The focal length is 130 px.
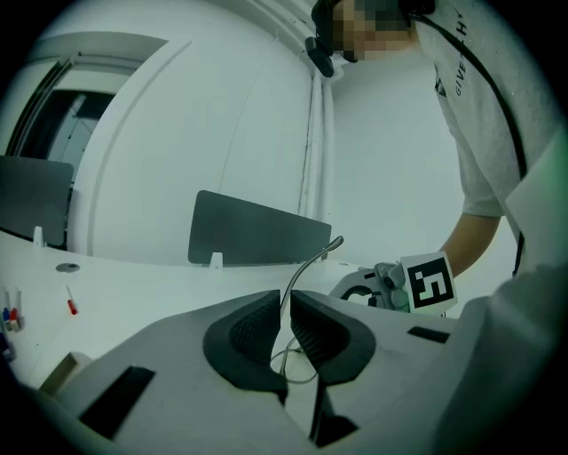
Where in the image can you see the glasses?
[332, 244]

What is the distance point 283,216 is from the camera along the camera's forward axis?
24.59 inches

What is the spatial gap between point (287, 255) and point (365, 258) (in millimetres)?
630

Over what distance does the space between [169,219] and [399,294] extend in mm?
668

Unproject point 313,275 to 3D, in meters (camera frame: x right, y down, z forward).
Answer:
(0.122, 0.213, 0.556)

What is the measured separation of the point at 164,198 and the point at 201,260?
0.919 ft

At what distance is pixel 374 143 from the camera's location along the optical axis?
0.937 meters

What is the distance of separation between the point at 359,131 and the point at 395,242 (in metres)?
1.031

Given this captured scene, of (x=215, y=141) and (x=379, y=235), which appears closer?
(x=215, y=141)

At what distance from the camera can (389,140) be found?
0.869 metres

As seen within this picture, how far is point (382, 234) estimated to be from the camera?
850mm

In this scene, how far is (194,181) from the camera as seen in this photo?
1.538 feet

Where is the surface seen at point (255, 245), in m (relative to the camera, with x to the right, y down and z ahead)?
(-0.123, 0.080, 0.530)

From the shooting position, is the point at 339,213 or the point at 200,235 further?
the point at 339,213

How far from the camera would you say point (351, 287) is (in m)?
0.183

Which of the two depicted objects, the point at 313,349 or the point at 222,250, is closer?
the point at 313,349

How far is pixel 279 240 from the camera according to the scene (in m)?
0.614

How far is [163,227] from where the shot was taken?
0.402m
